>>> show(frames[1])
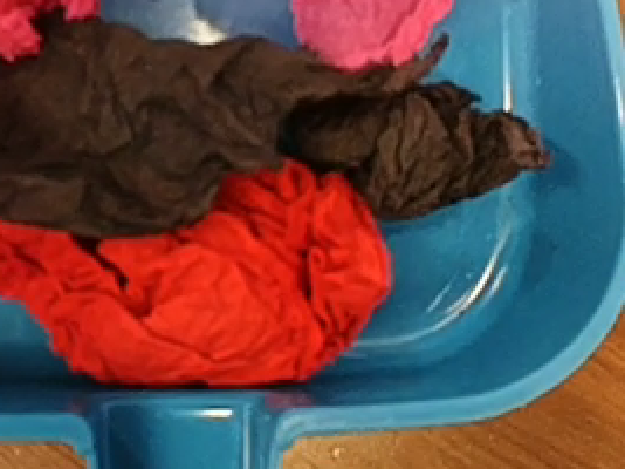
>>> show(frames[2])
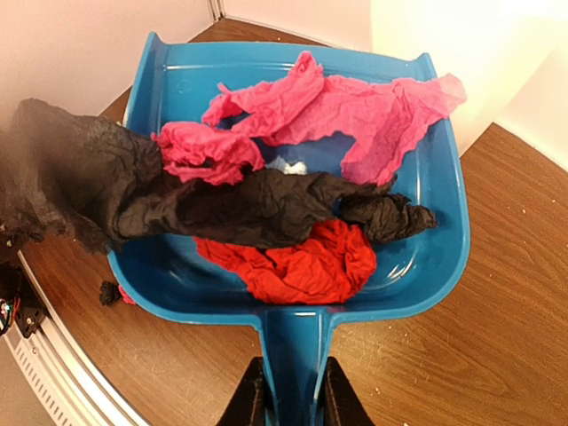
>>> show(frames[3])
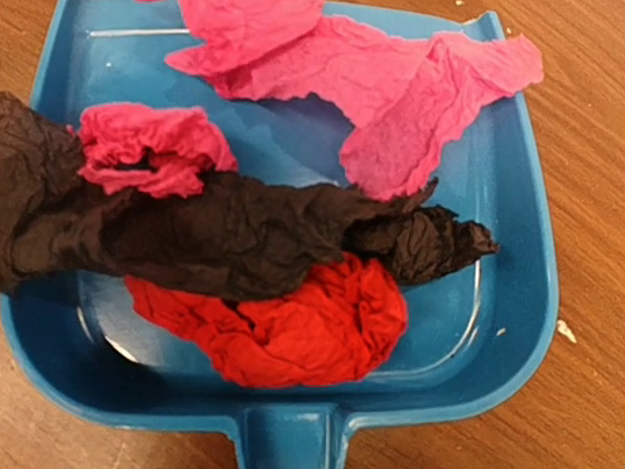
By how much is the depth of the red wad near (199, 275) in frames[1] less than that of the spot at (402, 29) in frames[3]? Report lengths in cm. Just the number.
3.5

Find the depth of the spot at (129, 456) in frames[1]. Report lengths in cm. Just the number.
8.0

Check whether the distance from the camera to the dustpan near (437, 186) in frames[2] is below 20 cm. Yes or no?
yes

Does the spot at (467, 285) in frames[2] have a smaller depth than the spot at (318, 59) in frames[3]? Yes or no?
no

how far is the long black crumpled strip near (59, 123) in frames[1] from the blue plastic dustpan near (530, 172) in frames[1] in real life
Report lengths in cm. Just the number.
6.7

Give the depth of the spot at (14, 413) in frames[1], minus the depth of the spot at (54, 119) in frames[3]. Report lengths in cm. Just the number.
-2.1

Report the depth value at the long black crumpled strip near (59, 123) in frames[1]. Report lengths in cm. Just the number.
8.3

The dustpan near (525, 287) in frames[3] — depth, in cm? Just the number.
9.6

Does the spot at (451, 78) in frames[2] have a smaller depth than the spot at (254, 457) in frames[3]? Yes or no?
no

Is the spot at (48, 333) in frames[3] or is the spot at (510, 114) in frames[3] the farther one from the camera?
spot at (510, 114) in frames[3]

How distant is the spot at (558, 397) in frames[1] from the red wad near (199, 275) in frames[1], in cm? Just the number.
16.9

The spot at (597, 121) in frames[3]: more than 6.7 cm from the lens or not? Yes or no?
yes

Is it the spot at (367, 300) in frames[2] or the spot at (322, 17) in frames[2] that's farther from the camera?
spot at (322, 17) in frames[2]

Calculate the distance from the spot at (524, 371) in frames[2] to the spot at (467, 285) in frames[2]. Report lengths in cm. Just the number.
15.5

